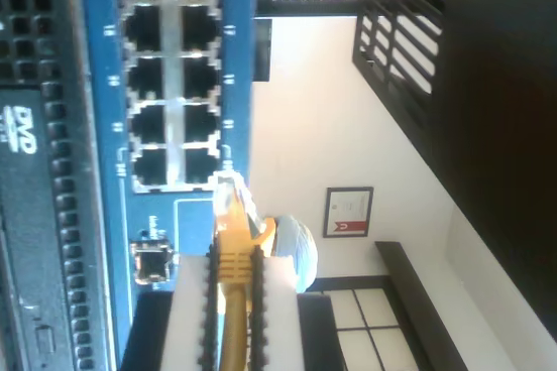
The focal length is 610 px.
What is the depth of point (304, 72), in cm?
347.2
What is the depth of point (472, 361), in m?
3.83
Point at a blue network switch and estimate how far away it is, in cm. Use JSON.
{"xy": [169, 48], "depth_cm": 16.5}
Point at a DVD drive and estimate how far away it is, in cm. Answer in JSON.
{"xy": [18, 140], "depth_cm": 16.0}
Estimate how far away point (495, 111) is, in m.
0.34
